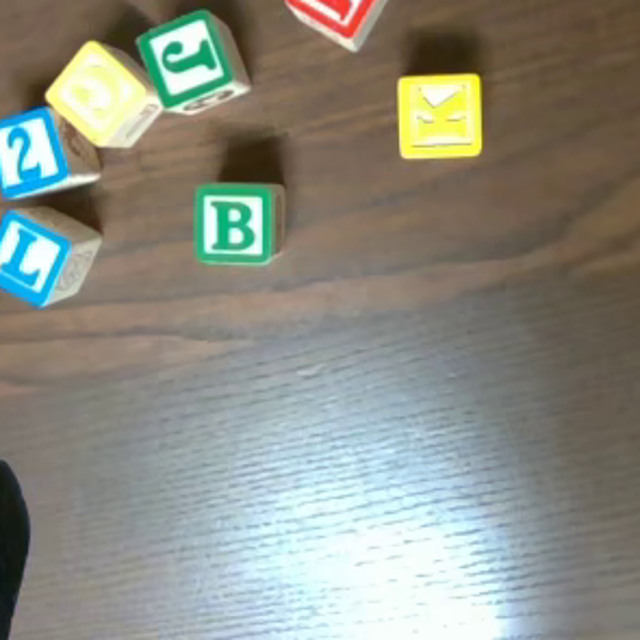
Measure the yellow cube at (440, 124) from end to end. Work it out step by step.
Physical size ≈ 3.0 cm
Opposite edges: (440, 77), (440, 157)
Size in the image = 157 - 77 = 80 px
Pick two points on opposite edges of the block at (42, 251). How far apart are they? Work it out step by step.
Physical size ≈ 3.6 cm
Opposite edges: (20, 295), (60, 216)
Size in the image = √((60 - 20)² + (295 - 216)²) = 89 px
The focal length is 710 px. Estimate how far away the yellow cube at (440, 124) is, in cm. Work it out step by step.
Depth = focal length × physical size / size in the image = 710 × 3.0 / 80 = 26.6 cm
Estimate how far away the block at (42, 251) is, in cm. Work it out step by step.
Depth = focal length × physical size / size in the image = 710 × 3.6 / 89 = 28.7 cm
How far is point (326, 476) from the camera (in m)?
0.314
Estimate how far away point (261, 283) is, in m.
0.307
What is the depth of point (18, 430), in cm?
32.3
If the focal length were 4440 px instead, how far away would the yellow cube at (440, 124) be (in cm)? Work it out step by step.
Depth = focal length × physical size / size in the image = 4440 × 3.0 / 80 = 166.5 cm
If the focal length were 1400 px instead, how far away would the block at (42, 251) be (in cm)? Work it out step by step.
Depth = focal length × physical size / size in the image = 1400 × 3.6 / 89 = 56.6 cm
